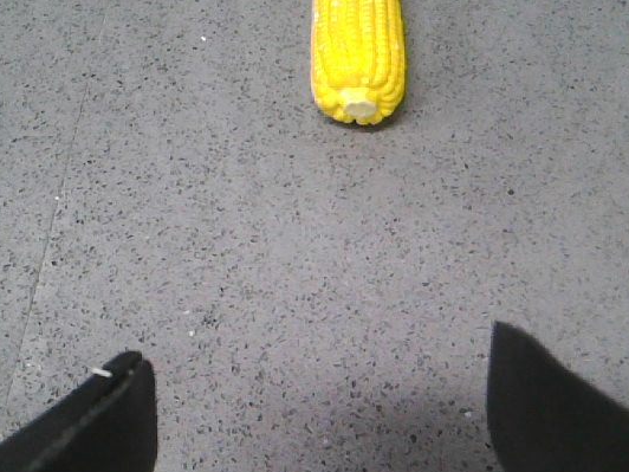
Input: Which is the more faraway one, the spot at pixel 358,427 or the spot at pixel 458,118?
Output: The spot at pixel 458,118.
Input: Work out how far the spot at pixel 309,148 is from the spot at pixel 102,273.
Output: 126 millimeters.
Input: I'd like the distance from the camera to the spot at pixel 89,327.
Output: 271 millimeters.
